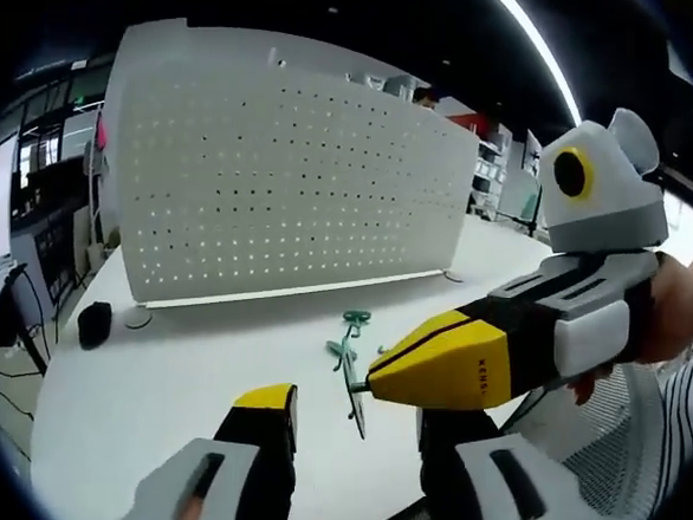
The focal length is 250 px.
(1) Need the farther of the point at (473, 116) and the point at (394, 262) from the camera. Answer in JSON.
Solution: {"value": "point at (473, 116)"}
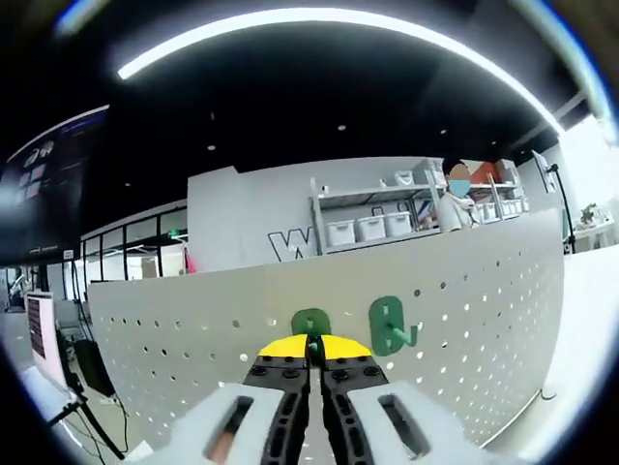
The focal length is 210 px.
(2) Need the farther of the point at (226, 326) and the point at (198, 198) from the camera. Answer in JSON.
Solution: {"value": "point at (198, 198)"}
